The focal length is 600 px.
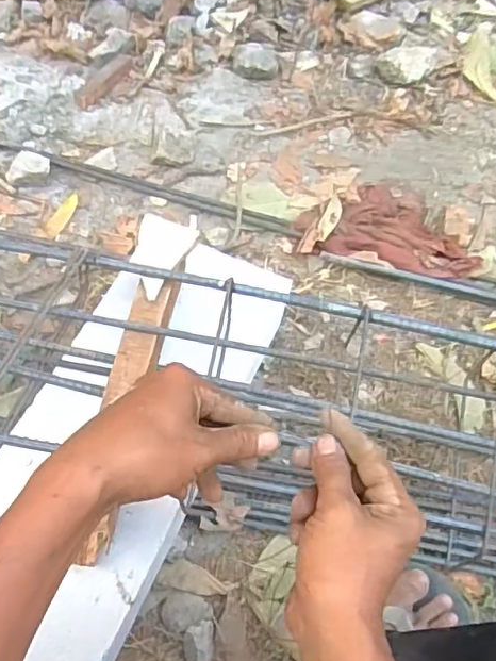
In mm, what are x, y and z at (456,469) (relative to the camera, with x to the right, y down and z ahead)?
(268, 183, 791)

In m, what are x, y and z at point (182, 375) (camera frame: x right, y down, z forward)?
(-0.040, 0.028, 0.368)

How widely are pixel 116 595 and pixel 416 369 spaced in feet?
1.71

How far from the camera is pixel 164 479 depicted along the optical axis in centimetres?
33.5

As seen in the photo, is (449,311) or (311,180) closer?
(449,311)

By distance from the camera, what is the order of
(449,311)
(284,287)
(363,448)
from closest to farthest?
(363,448), (284,287), (449,311)

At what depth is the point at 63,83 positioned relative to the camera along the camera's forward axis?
1.13m

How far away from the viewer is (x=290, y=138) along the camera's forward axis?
110.4 centimetres

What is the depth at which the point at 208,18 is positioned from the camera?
1244 millimetres

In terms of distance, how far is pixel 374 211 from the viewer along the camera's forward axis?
99.5 centimetres

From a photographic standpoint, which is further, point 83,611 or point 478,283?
point 478,283

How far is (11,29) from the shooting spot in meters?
1.19

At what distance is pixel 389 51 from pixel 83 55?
1.856 feet

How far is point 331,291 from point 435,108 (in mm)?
472

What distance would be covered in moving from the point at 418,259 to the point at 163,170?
43.4cm

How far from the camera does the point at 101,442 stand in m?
0.32

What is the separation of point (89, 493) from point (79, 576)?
11.93 inches

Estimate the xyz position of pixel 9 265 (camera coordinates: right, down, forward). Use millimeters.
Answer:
(-362, -97, 906)

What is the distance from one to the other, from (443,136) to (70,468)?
1.02 m

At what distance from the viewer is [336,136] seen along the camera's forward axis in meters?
1.11

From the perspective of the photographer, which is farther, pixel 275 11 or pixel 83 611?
pixel 275 11

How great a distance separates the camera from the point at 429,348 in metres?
0.89

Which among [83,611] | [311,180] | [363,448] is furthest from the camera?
[311,180]
